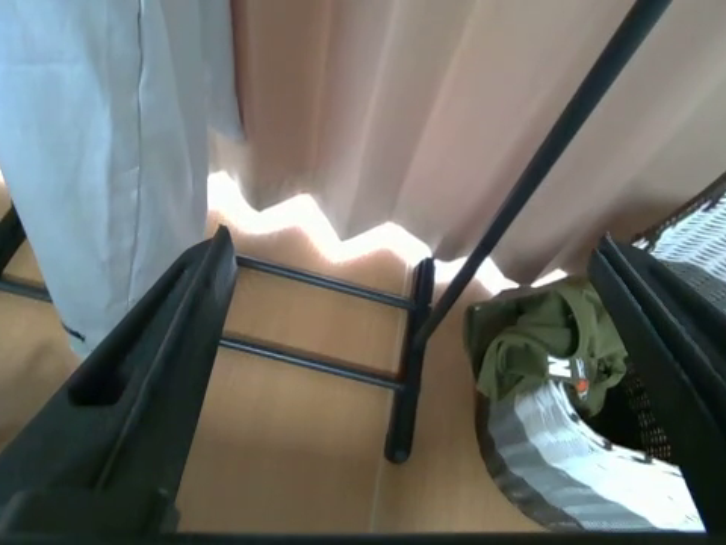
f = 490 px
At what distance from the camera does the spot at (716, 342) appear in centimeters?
9.0
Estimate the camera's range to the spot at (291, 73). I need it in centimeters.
70.7
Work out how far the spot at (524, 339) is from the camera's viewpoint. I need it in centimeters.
44.2
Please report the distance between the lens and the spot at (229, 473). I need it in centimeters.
72.9
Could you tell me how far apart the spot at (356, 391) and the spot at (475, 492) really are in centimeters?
25.4
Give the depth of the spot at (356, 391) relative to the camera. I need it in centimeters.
82.3
